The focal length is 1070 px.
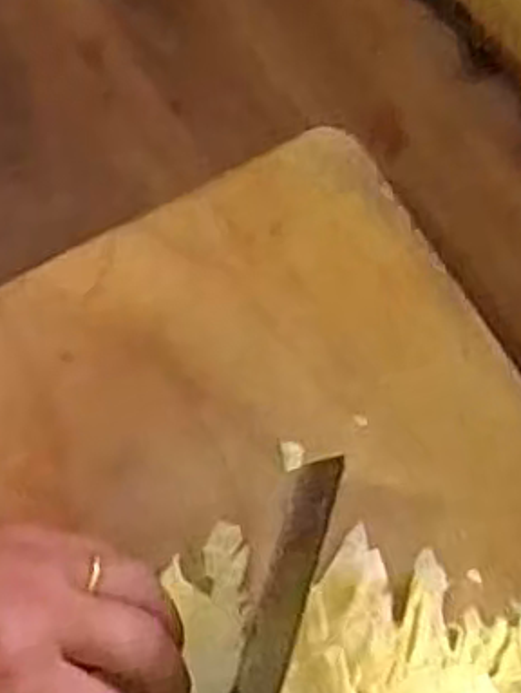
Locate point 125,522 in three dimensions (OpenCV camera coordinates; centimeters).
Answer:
(-5.3, 6.8, 41.7)

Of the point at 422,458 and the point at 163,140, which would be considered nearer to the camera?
the point at 422,458

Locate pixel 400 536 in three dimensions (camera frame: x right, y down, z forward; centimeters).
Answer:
(5.4, 7.4, 42.9)

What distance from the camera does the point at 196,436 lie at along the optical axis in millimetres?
428

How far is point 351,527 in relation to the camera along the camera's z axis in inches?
16.68

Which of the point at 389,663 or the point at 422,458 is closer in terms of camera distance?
the point at 389,663

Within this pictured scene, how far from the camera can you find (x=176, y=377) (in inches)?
17.00

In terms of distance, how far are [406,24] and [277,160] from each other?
0.149 m

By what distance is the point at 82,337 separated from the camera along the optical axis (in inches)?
17.03

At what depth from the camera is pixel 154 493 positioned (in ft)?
1.381

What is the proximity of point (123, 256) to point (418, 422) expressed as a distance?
0.450 ft

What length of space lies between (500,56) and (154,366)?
0.837ft

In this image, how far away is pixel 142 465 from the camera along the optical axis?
42.4cm

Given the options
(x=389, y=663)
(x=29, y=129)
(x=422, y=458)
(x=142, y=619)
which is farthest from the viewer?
(x=29, y=129)

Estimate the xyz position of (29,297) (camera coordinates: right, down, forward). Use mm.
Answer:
(-94, -20, 432)

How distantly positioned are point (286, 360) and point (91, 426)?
0.083 meters

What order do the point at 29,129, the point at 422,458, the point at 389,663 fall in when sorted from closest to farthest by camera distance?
the point at 389,663
the point at 422,458
the point at 29,129

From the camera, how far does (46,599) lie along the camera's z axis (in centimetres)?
34.0

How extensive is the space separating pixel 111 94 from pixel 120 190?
0.053 m

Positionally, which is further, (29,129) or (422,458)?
(29,129)

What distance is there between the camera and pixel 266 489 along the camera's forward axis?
423 millimetres

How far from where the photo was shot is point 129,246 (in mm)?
440

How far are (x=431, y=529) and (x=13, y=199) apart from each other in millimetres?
244
